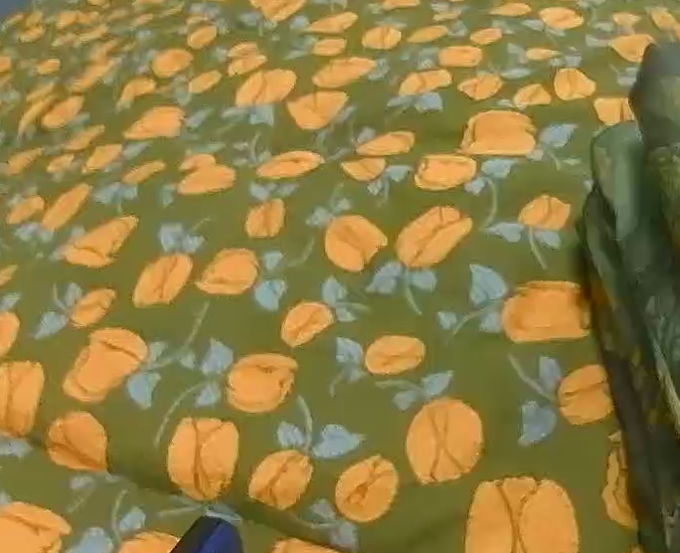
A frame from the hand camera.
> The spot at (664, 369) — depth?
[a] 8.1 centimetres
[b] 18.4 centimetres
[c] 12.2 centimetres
b
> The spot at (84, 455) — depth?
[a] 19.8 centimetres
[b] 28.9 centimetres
b
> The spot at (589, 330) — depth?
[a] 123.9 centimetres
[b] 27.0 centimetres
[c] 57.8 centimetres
b
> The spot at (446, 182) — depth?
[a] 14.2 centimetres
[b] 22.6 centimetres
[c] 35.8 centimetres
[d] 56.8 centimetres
c
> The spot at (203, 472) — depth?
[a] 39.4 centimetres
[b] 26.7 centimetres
b
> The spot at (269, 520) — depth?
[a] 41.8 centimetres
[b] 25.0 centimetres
b
